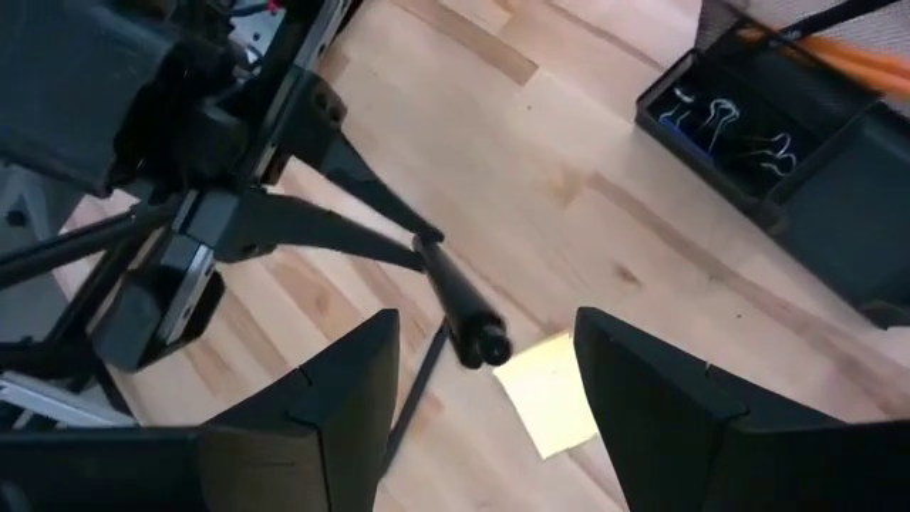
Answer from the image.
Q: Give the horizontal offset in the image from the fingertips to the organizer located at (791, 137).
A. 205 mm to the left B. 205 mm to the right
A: B
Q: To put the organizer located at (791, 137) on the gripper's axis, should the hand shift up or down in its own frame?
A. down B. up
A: B
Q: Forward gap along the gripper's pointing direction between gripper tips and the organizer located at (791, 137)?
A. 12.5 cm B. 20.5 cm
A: B
